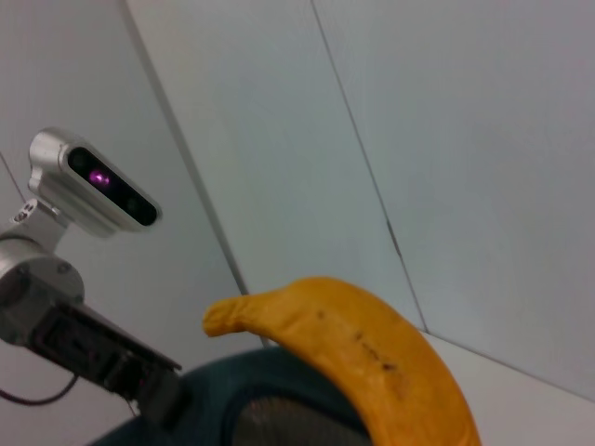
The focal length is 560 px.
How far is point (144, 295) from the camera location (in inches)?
48.09

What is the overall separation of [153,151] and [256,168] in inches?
17.94

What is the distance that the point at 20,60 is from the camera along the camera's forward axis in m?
1.127

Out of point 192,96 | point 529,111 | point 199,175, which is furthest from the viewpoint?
point 199,175

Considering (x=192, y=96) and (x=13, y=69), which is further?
(x=13, y=69)

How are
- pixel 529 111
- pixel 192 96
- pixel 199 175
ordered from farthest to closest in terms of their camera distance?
pixel 199 175 > pixel 192 96 > pixel 529 111

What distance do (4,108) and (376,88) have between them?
0.931 meters

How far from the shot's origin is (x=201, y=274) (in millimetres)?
1238

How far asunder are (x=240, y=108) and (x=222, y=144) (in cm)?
13.5

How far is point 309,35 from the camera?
1.784ft

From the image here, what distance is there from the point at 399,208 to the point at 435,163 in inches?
3.33

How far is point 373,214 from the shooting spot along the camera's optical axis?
23.41 inches

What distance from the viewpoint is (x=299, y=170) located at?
694 mm

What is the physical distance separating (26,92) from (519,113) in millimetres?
1050

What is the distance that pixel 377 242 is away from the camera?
61.5 centimetres

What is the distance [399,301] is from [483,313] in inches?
5.00

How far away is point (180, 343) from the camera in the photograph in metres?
1.254

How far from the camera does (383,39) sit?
0.456m

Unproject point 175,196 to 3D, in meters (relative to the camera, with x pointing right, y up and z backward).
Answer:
(-0.275, 0.061, -1.208)

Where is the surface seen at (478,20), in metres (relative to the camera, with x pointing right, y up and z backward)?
(0.114, 0.133, -0.371)

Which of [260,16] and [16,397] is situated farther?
[16,397]

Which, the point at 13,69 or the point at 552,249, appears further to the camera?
the point at 13,69

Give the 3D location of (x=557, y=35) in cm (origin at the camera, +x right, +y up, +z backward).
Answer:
(14.7, 11.0, -33.0)
